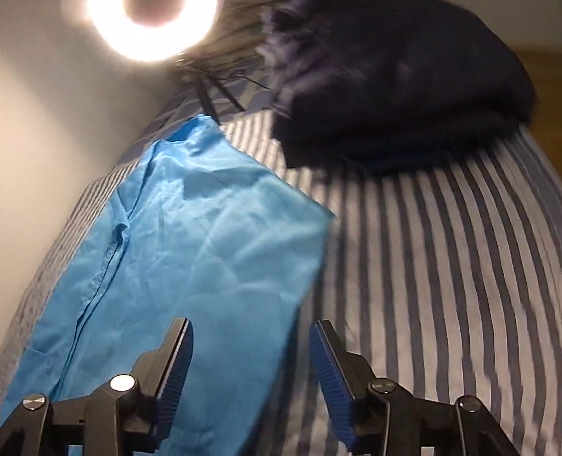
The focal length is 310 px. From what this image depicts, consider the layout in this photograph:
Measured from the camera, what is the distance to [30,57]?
603 mm

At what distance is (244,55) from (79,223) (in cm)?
94.2

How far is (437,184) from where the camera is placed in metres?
0.325

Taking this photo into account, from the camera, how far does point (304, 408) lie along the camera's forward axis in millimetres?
222

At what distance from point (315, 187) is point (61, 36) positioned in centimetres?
102.7

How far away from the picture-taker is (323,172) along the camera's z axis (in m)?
0.419

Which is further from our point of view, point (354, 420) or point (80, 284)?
point (80, 284)

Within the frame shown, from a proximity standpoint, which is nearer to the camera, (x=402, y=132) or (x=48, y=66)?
(x=402, y=132)

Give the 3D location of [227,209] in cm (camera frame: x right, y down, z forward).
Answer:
(-6.8, -2.4, 39.4)

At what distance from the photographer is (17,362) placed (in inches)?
15.12

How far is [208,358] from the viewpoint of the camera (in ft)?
0.845

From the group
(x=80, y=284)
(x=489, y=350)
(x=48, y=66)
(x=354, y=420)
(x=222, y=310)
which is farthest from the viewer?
(x=48, y=66)

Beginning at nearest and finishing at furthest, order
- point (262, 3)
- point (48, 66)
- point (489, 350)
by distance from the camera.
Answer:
point (489, 350) < point (48, 66) < point (262, 3)

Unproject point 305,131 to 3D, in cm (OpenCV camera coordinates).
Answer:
(2.6, -9.9, 30.6)

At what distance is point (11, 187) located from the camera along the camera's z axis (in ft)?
1.865

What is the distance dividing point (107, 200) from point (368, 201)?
0.597 m

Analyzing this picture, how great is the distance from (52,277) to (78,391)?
353 mm

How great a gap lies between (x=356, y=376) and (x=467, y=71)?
0.376 m

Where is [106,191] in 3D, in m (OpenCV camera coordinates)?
(-0.440, -0.098, 0.691)

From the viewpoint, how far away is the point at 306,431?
0.208 metres

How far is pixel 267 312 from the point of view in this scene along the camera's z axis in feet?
0.895

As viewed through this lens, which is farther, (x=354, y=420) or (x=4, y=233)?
(x=4, y=233)

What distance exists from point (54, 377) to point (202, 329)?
0.276m
